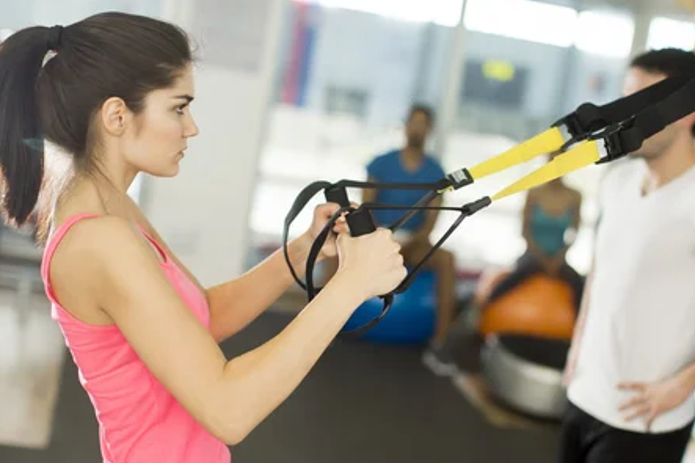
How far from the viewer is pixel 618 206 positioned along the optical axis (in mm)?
2299

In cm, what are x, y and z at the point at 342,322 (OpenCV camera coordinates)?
(-1, 11, 123)

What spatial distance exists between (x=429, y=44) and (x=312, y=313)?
5803mm

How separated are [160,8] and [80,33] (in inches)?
205

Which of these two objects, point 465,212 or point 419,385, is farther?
point 419,385

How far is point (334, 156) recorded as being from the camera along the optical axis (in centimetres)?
681

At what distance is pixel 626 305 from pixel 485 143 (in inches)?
196

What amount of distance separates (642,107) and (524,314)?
3957mm

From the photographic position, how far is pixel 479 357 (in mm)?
5785

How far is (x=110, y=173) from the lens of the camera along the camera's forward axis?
4.50 feet

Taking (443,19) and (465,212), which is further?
(443,19)

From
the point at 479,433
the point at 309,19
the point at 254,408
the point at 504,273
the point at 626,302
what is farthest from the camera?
the point at 309,19

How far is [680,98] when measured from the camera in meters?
1.35

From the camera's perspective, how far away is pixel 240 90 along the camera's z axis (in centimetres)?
600

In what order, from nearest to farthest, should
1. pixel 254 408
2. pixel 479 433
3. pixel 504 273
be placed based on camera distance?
pixel 254 408
pixel 479 433
pixel 504 273

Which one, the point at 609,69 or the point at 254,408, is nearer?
the point at 254,408

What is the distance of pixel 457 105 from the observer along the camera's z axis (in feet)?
22.6

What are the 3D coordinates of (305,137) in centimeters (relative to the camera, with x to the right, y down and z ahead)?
(-28, -63, 673)

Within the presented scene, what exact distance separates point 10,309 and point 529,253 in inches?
112

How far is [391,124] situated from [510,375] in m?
2.54

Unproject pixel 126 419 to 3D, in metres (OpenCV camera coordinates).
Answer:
(-0.30, 0.26, 1.39)

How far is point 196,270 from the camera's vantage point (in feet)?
19.9

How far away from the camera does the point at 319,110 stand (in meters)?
6.72
